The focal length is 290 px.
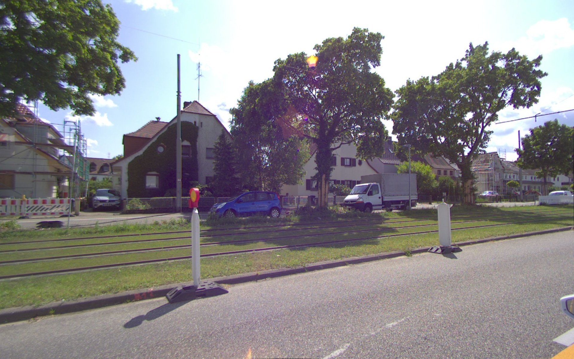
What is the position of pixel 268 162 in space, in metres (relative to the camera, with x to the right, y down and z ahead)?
(-1.71, -1.58, 24.98)

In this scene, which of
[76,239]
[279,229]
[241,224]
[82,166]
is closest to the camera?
[76,239]

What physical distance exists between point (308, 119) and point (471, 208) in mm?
14558

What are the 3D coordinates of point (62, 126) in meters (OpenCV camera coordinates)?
(-17.30, -4.02, 22.46)

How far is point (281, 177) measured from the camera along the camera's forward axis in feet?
85.4

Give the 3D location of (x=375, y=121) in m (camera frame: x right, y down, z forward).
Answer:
(5.50, -3.70, 18.84)

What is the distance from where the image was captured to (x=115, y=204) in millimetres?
22174

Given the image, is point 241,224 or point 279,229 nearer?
point 279,229

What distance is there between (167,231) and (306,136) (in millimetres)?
14156

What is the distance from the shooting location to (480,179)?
63.0m

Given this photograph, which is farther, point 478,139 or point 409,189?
point 478,139

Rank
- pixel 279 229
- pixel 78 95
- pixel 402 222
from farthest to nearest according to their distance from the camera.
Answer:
pixel 78 95
pixel 402 222
pixel 279 229

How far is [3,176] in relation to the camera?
69.2ft

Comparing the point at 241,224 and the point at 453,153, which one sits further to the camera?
the point at 453,153

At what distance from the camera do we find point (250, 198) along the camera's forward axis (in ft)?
51.8

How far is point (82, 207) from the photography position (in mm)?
23400

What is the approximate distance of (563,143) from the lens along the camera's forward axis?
109 feet

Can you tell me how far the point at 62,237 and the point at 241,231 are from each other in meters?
5.57

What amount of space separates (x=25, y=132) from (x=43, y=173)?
11.5ft

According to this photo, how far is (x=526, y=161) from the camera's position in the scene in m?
35.5

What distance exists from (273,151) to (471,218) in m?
16.4

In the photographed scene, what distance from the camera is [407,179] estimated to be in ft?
67.8

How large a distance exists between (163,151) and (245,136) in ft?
26.5
